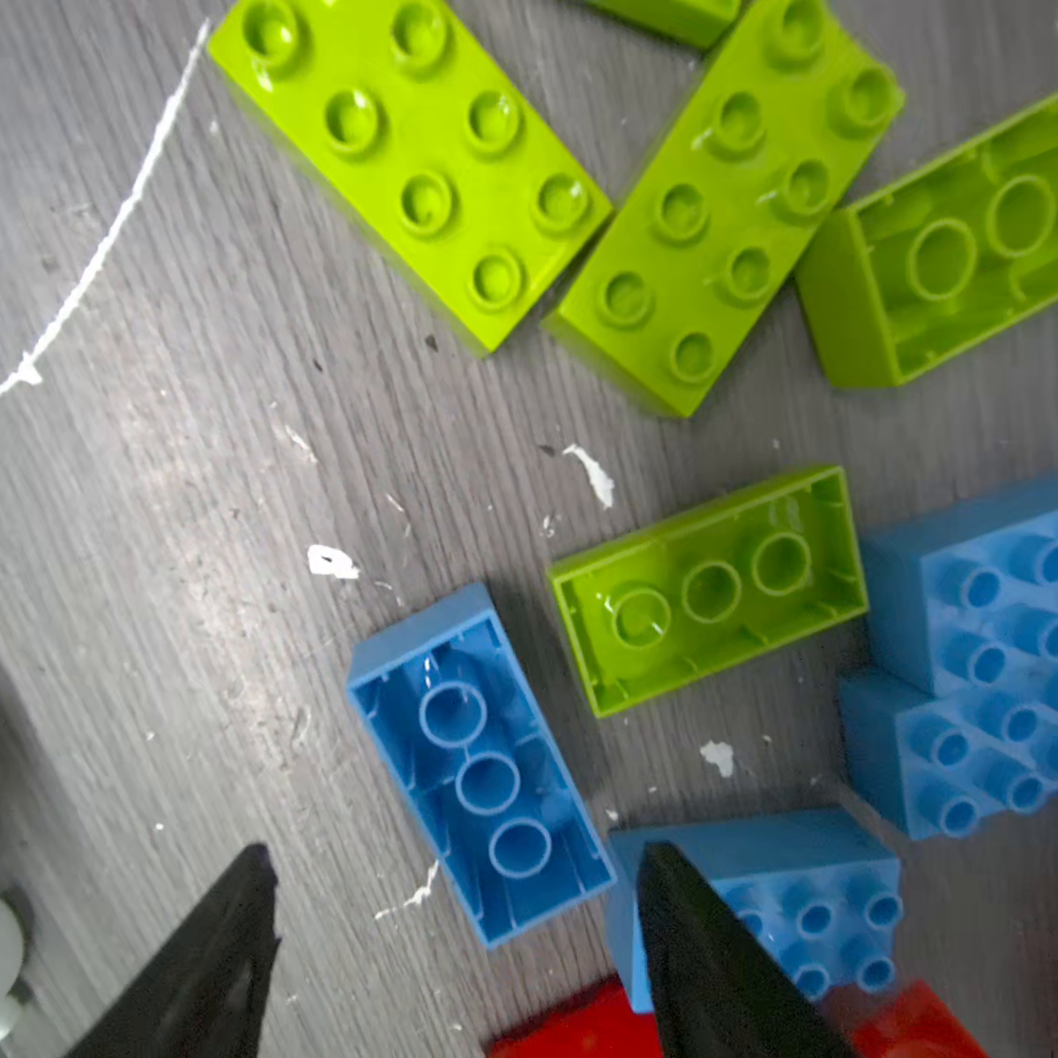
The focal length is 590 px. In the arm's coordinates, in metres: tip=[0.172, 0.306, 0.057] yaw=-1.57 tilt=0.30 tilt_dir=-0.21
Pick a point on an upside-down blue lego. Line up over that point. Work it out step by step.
Upside-down blue lego: pixel (480, 760)
Spot straight below the gripper: (450, 782)
Error right in the image ≈ 0.006 m
Error up in the image ≈ 0.005 m
Image right, in the arm's axes = (cos(yaw), sin(yaw)) = (cos(-1.57), sin(-1.57)) = (0.001, -1.000)
Image up, in the arm's axes = (-sin(yaw), cos(yaw)) = (1.000, 0.001)
Move = error right × image right + error up × image up = 0.006 × (0.001, -1.000) + 0.005 × (1.000, 0.001) = (0.005, -0.006) m
Target = tip + move = (0.172, 0.306) + (0.005, -0.006) = (0.177, 0.300) m
Length of the move = √(0.005² + (-0.006)²) = 0.008 m
Lined up before moving (within 0.02 m)? 0.008 < 0.02, so yes
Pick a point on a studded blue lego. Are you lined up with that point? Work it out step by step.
Studded blue lego: pixel (806, 879)
Spot straight below the gripper: (450, 782)
Error right in the image ≈ 0.081 m
Error up in the image ≈ -0.029 m
Image right, in the arm's axes = (cos(yaw), sin(yaw)) = (cos(-1.57), sin(-1.57)) = (0.001, -1.000)
Image up, in the arm's axes = (-sin(yaw), cos(yaw)) = (1.000, 0.001)
Move = error right × image right + error up × image up = 0.081 × (0.001, -1.000) + (-0.029) × (1.000, 0.001) = (-0.029, -0.081) m
Target = tip + move = (0.172, 0.306) + (-0.029, -0.081) = (0.143, 0.225) m
Length of the move = √((-0.029)² + (-0.081)²) = 0.086 m
Lined up (within 0.02 m)? 0.086 ≥ 0.02, so no
